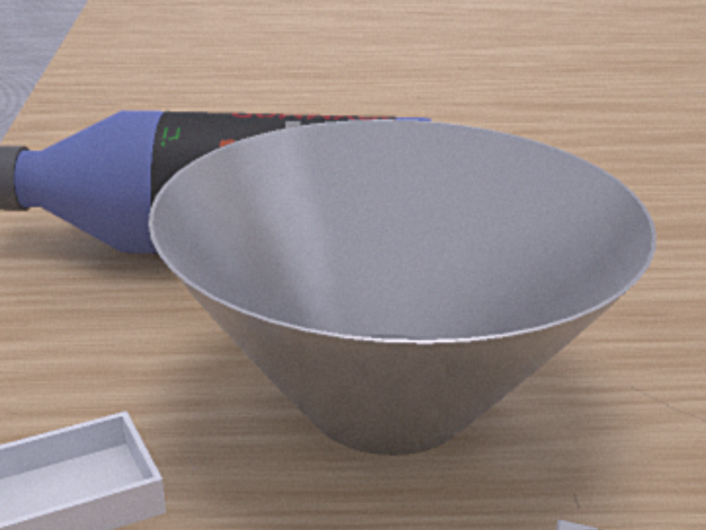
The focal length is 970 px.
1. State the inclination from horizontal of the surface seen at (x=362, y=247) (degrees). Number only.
57
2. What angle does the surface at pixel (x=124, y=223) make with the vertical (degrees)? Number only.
10
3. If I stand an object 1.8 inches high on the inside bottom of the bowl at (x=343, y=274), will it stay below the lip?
yes
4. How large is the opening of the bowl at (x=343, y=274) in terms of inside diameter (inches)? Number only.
6.2
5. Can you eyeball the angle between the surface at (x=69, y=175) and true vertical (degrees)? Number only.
27
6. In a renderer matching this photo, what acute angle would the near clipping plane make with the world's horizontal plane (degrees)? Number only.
61
